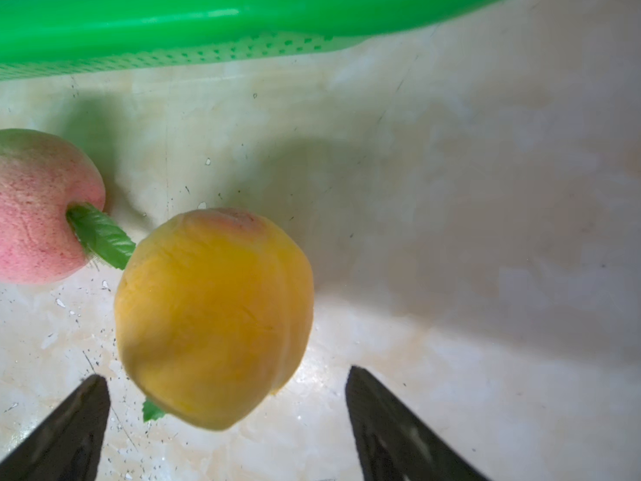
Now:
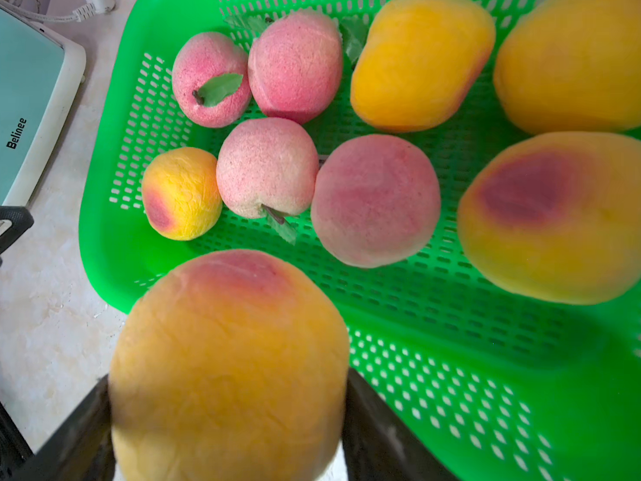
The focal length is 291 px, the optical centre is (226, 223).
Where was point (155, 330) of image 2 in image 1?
moved
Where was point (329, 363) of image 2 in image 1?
moved
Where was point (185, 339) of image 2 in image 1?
moved
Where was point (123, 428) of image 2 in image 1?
moved
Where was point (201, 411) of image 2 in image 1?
moved
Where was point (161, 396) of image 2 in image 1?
moved
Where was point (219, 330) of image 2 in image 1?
moved
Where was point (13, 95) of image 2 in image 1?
out of view
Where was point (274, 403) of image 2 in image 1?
moved
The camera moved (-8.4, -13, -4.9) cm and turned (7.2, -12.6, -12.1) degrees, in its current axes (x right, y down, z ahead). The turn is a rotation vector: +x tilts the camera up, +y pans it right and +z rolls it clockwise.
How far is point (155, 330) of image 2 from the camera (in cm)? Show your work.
In image 1: it moved, so can't triangulate
Depth by eye: about 7.7 cm
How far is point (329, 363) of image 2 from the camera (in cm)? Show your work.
In image 1: it moved, so can't triangulate
Depth by eye: about 7.8 cm
